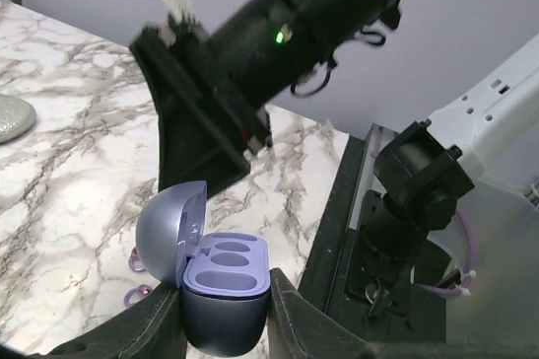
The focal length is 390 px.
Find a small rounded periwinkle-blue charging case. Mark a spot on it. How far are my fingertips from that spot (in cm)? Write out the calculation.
Where the fingertips would meet: pixel (228, 278), depth ≈ 14.9 cm
Small rounded periwinkle-blue charging case: pixel (219, 269), depth ≈ 12.0 cm
Ahead = object depth - fingertip depth = 12.0 - 14.9 = -2.9 cm
Right of the fingertips ≈ -0.2 cm
Down from the fingertips ≈ -0.6 cm
Distance = √(ahead² + right² + down²) = √((-2.9)² + (-0.2)² + (-0.6)²) = 3.0 cm
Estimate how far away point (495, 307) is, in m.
0.448
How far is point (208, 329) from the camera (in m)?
0.111
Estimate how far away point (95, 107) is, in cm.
55.0
